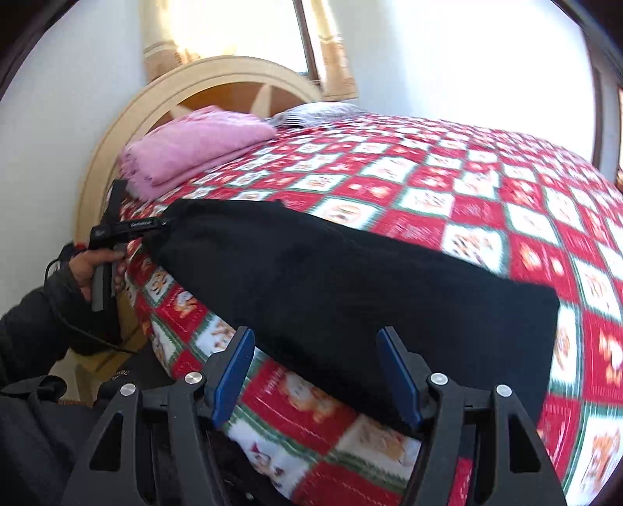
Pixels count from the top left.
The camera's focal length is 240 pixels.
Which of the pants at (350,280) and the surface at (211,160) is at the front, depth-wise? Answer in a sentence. Checking the pants at (350,280) against the surface at (211,160), the one with less depth is the pants at (350,280).
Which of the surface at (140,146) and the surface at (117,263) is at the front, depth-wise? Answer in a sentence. Checking the surface at (140,146) against the surface at (117,263), the one with less depth is the surface at (117,263).
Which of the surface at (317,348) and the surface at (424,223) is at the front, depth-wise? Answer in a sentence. Checking the surface at (317,348) against the surface at (424,223), the one with less depth is the surface at (317,348).
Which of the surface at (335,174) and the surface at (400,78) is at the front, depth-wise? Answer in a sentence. Checking the surface at (335,174) against the surface at (400,78), the one with less depth is the surface at (335,174).
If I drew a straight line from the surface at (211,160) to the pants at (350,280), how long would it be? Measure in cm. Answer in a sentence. The direct distance between the surface at (211,160) and the pants at (350,280) works out to 70.4 centimeters.
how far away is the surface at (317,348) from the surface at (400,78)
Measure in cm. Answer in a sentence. The surface at (400,78) and the surface at (317,348) sit about 228.3 centimeters from each other.
